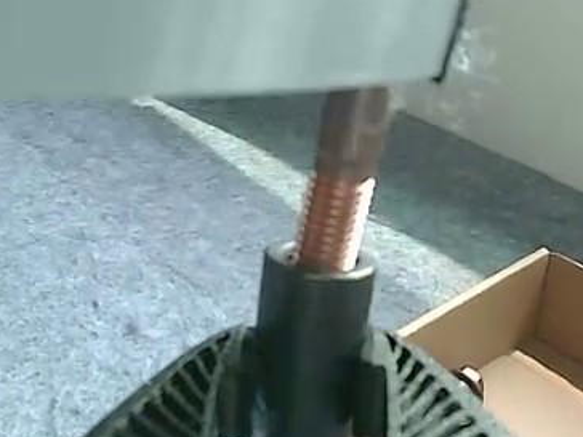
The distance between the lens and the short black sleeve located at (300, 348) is 11 cm.
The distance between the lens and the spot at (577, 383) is 33 cm.
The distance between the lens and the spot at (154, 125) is 57 cm.
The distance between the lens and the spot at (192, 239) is 43 cm.
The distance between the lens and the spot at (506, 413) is 31 cm.
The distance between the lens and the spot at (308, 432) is 11 cm.
